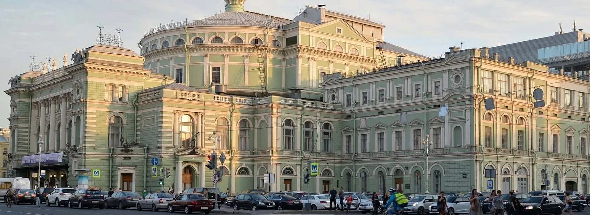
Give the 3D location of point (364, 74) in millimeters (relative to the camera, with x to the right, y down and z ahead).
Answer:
(7155, -3457, 78759)

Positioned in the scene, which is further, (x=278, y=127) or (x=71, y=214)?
(x=278, y=127)

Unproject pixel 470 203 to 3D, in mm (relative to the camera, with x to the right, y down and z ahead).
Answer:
(8086, 4401, 35010)

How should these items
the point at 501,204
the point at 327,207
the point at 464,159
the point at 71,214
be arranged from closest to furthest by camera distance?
the point at 501,204
the point at 71,214
the point at 327,207
the point at 464,159

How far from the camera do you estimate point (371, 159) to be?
252 ft

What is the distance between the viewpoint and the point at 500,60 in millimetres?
71129

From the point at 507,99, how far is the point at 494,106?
5555 millimetres

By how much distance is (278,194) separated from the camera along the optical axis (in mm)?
54603

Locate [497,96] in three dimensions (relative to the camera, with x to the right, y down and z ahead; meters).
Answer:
(18.36, -1.02, 69.24)

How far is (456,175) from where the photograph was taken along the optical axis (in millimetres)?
67969

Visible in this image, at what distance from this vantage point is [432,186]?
231ft

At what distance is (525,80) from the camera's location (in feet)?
239

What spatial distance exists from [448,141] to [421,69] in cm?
743

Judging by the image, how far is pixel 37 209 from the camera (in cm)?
4917

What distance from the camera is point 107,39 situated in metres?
76.2

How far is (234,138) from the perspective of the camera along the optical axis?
7643 centimetres

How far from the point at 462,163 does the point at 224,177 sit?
76.1ft

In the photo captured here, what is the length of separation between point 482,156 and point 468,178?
229 cm

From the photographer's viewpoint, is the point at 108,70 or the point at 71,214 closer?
the point at 71,214

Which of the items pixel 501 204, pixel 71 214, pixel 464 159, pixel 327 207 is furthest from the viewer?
pixel 464 159

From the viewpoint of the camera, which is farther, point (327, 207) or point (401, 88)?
point (401, 88)

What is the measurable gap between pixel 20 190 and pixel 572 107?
54.3 meters

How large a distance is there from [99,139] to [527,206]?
1688 inches
